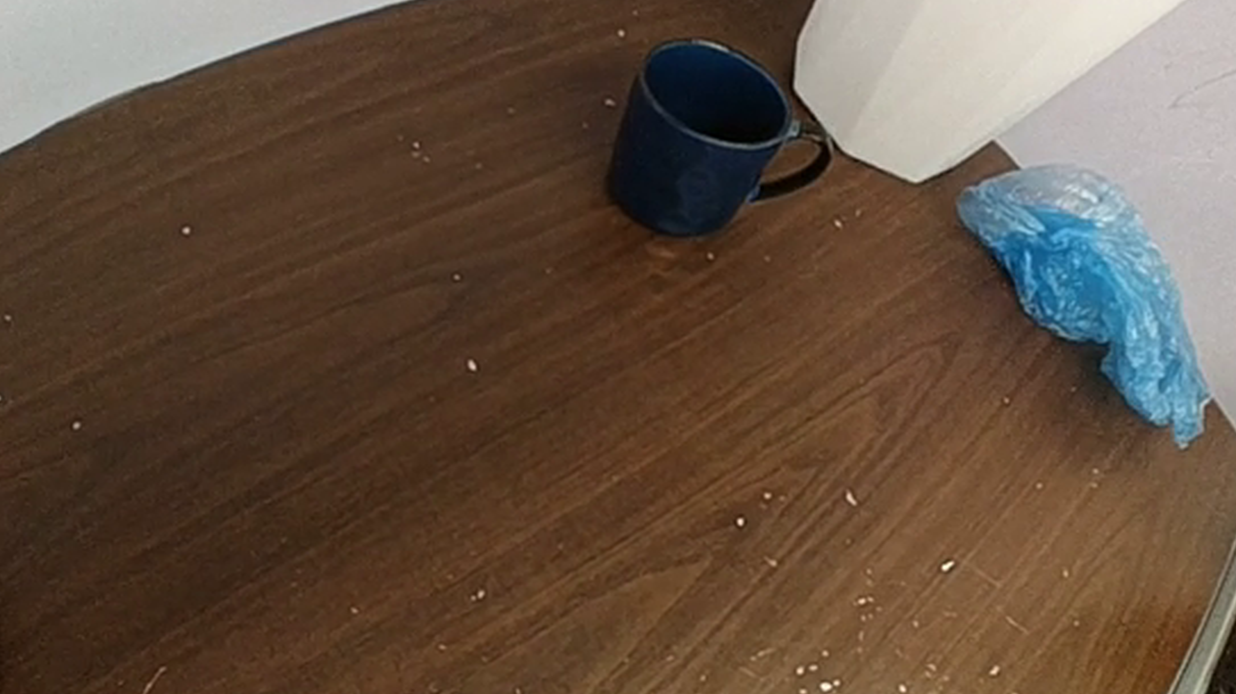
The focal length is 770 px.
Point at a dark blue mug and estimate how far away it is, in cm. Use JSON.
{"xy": [722, 105], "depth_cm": 43.4}
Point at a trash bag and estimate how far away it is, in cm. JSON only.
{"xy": [1077, 253], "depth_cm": 46.0}
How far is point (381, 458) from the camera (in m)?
0.336
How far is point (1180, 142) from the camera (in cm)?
52.5
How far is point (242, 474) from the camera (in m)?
0.313
